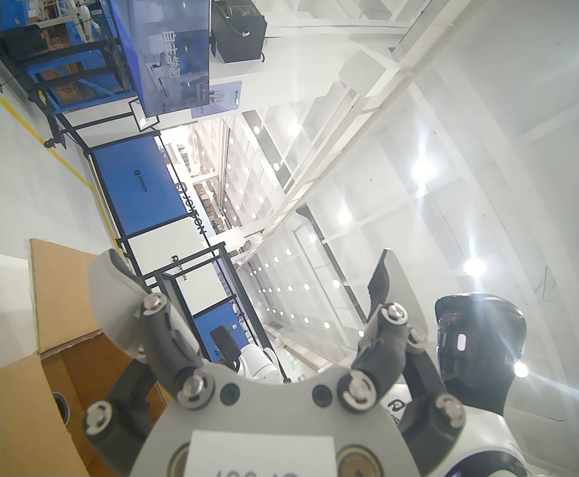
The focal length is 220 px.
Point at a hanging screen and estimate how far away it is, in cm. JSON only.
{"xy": [167, 54], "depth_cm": 205.1}
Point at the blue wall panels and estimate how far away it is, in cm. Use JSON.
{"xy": [136, 190], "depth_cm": 300.8}
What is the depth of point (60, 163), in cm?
210.2
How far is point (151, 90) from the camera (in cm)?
228.8
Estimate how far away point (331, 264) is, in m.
6.184
